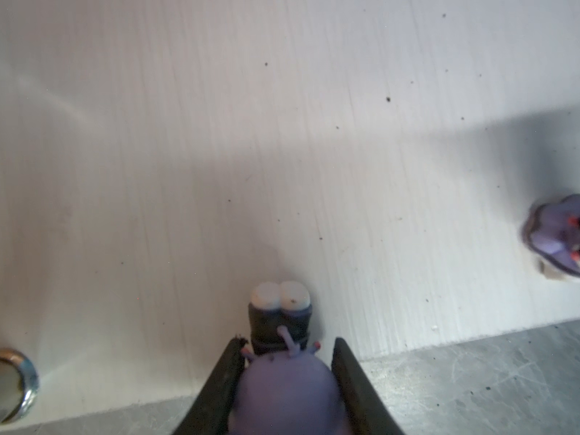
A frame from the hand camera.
distance camera the surface at [224, 46]
10.8 centimetres
Please report the distance between the lens and the surface at [558, 406].
16.9 centimetres
depth from camera for the surface at [465, 120]
10.5 centimetres
please estimate depth for the surface at [167, 365]
10.9 centimetres
Depth to the surface at [549, 76], please.
10.4 centimetres
What is the direct line distance between the surface at [484, 127] and the surface at [167, 365]?
16.9 centimetres
Does the surface at [159, 25] fall at a range of less than 18 centimetres from the camera? Reply YES or NO.
YES
